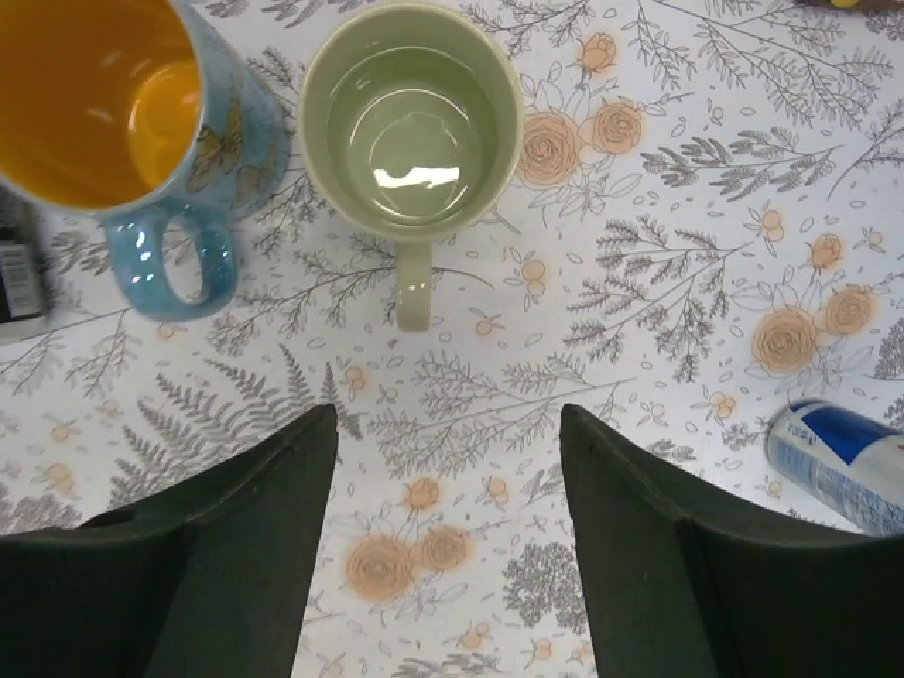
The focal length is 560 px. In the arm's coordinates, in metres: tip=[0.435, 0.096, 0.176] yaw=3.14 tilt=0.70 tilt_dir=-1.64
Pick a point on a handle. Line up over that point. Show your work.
Handle: at (413, 254)
Where the gripper would land: (435, 327)
Error right in the picture ≈ -0.010 m
Error up in the picture ≈ 0.041 m
Picture right, in the arm's axes = (cos(yaw), sin(yaw)) = (cos(3.14), sin(3.14)) = (-1.000, 0.002)
Picture up, in the arm's axes = (-sin(yaw), cos(yaw)) = (-0.002, -1.000)
Move = error right × picture right + error up × picture up = -0.010 × (-1.000, 0.002) + 0.041 × (-0.002, -1.000) = (0.010, -0.041) m
Target = tip + move = (0.435, 0.096) + (0.010, -0.041) = (0.445, 0.055) m
Distance to move = √(0.010² + (-0.041)²) = 0.042 m
Already lined up (within 0.02 m)? 0.042 ≥ 0.02, so no
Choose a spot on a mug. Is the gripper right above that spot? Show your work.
Mug: at (410, 116)
Where the gripper would land: (435, 327)
Error right in the picture ≈ -0.013 m
Error up in the picture ≈ 0.112 m
Picture right, in the arm's axes = (cos(yaw), sin(yaw)) = (cos(3.14), sin(3.14)) = (-1.000, 0.002)
Picture up, in the arm's axes = (-sin(yaw), cos(yaw)) = (-0.002, -1.000)
Move = error right × picture right + error up × picture up = -0.013 × (-1.000, 0.002) + 0.112 × (-0.002, -1.000) = (0.013, -0.112) m
Target = tip + move = (0.435, 0.096) + (0.013, -0.112) = (0.448, -0.016) m
Distance to move = √(0.013² + (-0.112)²) = 0.113 m
Lined up (within 0.02 m)? 0.113 ≥ 0.02, so no
